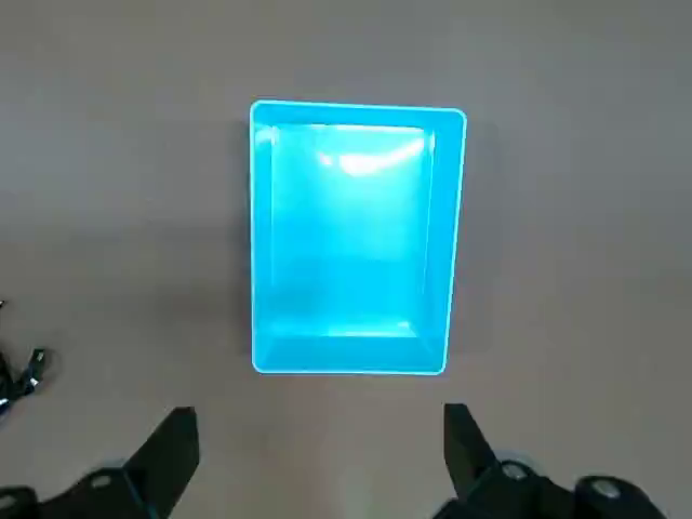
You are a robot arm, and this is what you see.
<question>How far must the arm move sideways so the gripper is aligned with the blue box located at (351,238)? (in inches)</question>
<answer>Right 0.5 in</answer>
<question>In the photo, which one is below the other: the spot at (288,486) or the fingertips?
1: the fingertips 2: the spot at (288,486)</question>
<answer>2</answer>
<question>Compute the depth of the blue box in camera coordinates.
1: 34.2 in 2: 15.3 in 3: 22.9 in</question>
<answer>3</answer>
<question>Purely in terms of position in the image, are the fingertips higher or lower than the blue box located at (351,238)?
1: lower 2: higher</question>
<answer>1</answer>
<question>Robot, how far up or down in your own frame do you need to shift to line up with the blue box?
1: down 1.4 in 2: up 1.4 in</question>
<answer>2</answer>
